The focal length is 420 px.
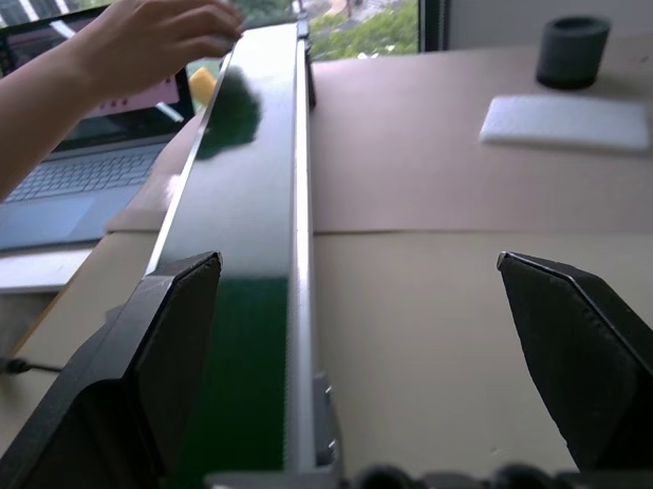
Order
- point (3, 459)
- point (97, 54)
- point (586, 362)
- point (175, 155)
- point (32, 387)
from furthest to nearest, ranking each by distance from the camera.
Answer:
point (175, 155)
point (97, 54)
point (32, 387)
point (586, 362)
point (3, 459)

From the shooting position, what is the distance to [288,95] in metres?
0.359

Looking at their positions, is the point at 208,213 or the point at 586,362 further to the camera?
the point at 208,213

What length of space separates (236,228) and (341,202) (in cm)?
13.3

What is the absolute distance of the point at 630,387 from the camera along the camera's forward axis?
0.062 m

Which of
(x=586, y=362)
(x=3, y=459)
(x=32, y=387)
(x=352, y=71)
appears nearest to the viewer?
(x=3, y=459)

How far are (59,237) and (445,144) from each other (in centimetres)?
45.1

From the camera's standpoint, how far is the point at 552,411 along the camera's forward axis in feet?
0.270

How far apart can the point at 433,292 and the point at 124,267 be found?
0.789 feet

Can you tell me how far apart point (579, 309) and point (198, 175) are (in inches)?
10.67

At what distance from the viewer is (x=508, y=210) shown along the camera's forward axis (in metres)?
0.320

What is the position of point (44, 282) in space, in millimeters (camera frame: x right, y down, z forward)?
(-299, 40, 434)

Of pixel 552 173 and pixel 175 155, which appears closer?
pixel 552 173

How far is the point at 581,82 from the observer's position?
431 millimetres

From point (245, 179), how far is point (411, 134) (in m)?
0.211

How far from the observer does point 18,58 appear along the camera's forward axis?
741 mm

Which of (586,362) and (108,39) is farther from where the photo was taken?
(108,39)

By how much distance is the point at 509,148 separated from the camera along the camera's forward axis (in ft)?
1.241

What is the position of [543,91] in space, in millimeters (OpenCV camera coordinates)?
(234, -166, 443)

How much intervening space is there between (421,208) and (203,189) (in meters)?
0.170

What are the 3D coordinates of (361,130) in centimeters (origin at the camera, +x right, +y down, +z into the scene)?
(3.8, -12.3, 44.7)

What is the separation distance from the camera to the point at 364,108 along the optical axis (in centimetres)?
48.6

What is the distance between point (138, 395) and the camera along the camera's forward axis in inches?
2.39
